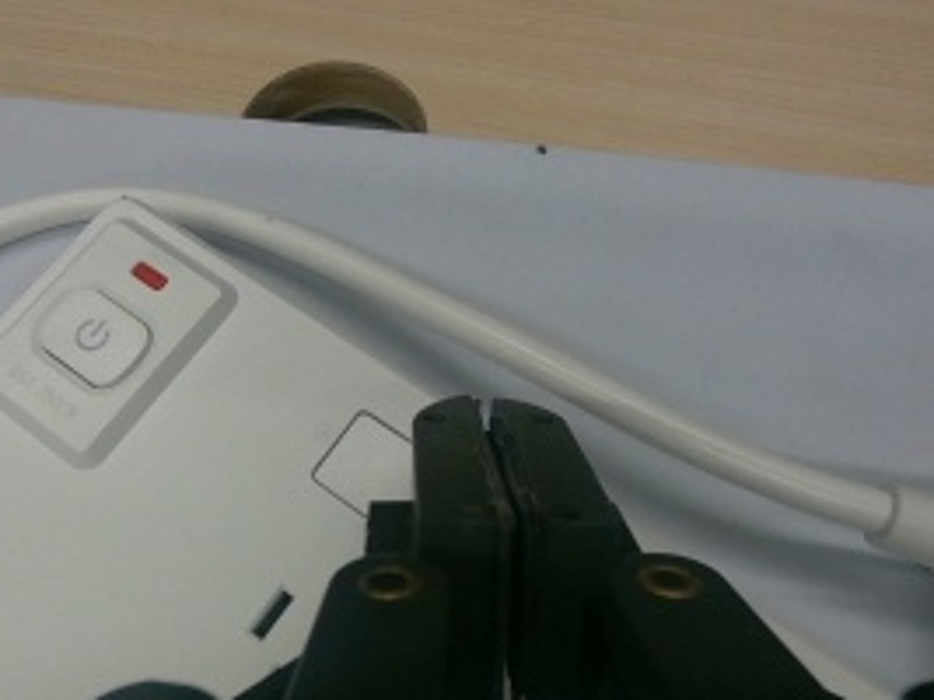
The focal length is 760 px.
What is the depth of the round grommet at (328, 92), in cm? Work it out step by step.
Physical size ≈ 4.2 cm
Opposite edges: (266, 87), (419, 100)
Size in pixels = √((419 - 266)² + (100 - 87)²) = 154 px
Distance = focal length · physical size / size in pixels = 760 · 4.2 / 154 = 20.7 cm
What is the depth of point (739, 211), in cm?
15.9
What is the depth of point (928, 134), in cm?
19.4
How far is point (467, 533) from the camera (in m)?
0.075
